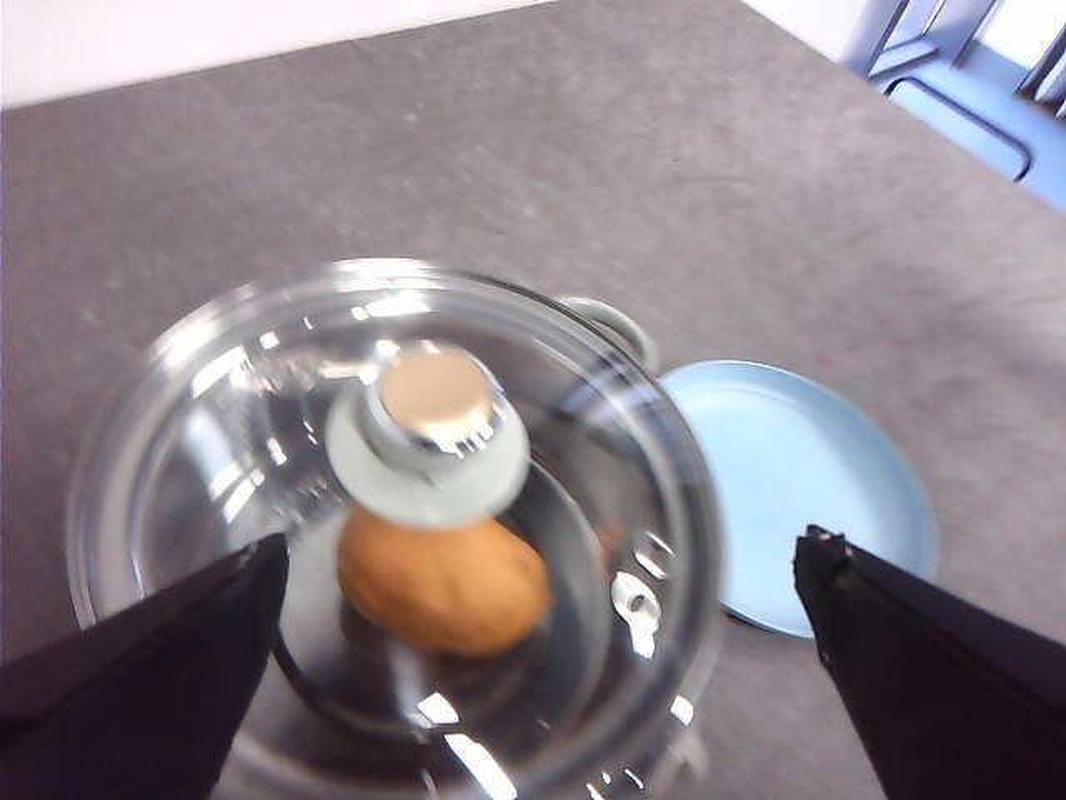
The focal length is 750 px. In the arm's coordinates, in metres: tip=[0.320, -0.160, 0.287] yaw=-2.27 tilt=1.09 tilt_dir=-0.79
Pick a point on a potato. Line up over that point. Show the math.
Potato: at (442, 584)
Spot straight below the gripper: (469, 786)
Gap right in the picture ≈ -0.014 m
Gap up in the picture ≈ 0.082 m
Picture right, in the arm's axes = (cos(yaw), sin(yaw)) = (cos(-2.27), sin(-2.27)) = (-0.644, -0.765)
Picture up, in the arm's axes = (-sin(yaw), cos(yaw)) = (0.765, -0.644)
Move = gap right * picture right + gap up * picture up = -0.014 * (-0.644, -0.765) + 0.082 * (0.765, -0.644) = (0.072, -0.042) m
New position = tip + move = (0.320, -0.160) + (0.072, -0.042) = (0.392, -0.202) m
Distance to move = sqrt(0.072^2 + (-0.042)^2) = 0.083 m
Lined up before the move (within 0.02 m)? 0.083 >= 0.02, so no
